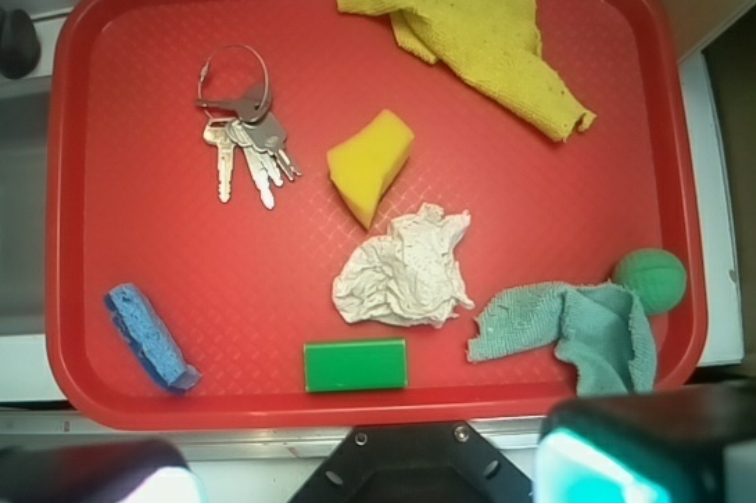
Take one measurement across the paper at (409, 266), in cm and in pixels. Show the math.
Physical size ≈ 6.8 cm
Opposite edges: (344, 266), (459, 266)
Size in the image = 459 - 344 = 115 px
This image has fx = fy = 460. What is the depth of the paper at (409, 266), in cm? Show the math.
Depth = focal length · physical size / size in the image = 460 · 6.8 / 115 = 27.2 cm
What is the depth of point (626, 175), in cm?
29.9
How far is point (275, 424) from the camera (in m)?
0.272
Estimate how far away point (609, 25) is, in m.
0.304
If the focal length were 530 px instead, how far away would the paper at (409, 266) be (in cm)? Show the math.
Depth = focal length · physical size / size in the image = 530 · 6.8 / 115 = 31.3 cm
